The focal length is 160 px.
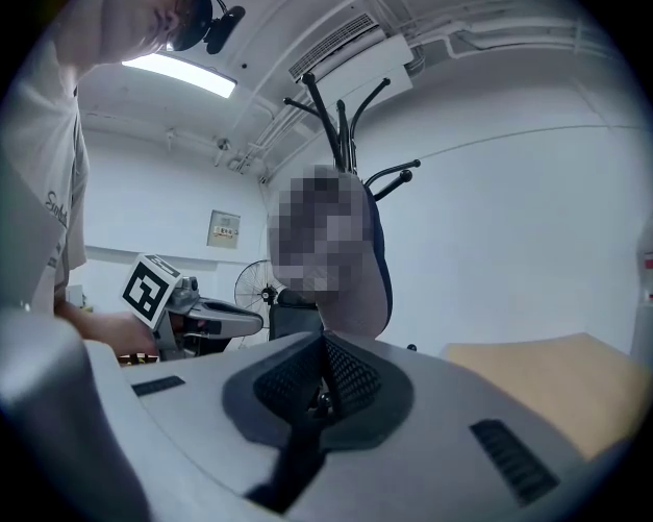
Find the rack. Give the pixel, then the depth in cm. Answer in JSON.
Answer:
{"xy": [344, 118], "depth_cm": 35.7}

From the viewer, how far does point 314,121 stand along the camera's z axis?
1.709 metres

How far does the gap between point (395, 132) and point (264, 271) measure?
2.108 m

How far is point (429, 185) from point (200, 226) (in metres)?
2.768

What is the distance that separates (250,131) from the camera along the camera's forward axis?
5.510 feet

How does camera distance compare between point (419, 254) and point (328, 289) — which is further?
point (419, 254)

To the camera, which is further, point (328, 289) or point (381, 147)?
point (381, 147)

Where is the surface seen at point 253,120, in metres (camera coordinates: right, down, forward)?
(-0.961, -1.844, 1.523)

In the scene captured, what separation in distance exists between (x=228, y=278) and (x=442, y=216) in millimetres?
2682

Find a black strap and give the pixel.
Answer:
(297, 455)

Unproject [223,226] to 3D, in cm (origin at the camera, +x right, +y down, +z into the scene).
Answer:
(-160.1, -52.5, 215.1)

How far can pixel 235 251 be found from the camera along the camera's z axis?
227.3cm

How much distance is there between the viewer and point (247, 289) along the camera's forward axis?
1723 mm

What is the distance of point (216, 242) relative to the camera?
2.051 m

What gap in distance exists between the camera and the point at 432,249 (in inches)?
38.74

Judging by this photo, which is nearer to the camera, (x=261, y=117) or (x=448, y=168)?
(x=448, y=168)

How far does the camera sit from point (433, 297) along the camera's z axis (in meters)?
0.944

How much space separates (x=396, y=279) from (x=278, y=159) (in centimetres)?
257.8

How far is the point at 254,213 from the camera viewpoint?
8.359ft
